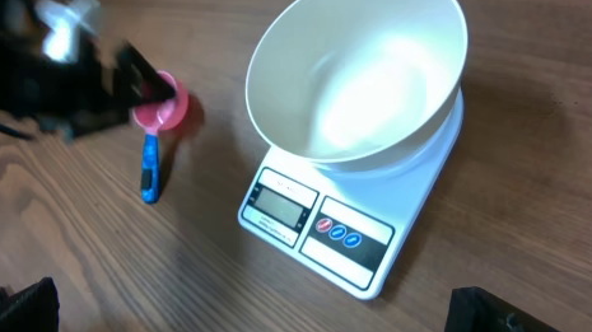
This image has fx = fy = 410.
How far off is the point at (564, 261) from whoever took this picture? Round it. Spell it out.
twenty-nine centimetres
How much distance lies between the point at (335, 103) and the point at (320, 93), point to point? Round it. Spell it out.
two centimetres
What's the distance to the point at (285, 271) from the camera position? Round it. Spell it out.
thirty-eight centimetres
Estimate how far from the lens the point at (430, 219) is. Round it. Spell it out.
thirty-four centimetres
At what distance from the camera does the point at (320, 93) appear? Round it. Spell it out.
thirty-eight centimetres
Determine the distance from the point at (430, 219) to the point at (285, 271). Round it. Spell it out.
thirteen centimetres
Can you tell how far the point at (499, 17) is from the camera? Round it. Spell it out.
thirty-eight centimetres
